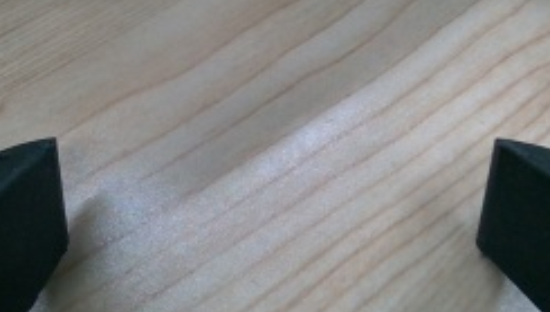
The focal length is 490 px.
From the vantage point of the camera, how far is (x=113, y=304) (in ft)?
0.364

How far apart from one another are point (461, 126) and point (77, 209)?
10.5 centimetres

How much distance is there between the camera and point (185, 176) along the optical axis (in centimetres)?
12.5

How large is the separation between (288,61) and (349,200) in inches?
1.82

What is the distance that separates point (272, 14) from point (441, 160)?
0.219 ft

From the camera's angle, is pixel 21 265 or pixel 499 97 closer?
pixel 21 265

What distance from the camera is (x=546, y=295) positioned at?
0.288 ft

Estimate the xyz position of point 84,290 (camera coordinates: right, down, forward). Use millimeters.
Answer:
(-44, 31, 110)

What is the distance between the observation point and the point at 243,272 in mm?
116

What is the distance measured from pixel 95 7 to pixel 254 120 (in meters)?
0.065

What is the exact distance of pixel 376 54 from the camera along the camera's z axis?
153 millimetres

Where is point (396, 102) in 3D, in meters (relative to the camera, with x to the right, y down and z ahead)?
(0.034, -0.015, 0.142)

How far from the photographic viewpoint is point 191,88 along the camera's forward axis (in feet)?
0.454

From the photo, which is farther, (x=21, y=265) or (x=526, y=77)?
(x=526, y=77)

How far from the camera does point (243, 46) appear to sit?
0.147 m

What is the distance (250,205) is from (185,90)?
0.129 feet

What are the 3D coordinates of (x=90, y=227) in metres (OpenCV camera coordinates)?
(-0.045, 0.017, 0.115)

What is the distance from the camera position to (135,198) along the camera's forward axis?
12.3 cm

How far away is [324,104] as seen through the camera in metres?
0.139

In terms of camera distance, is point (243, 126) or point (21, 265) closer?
point (21, 265)

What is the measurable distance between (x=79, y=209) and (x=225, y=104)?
0.049m
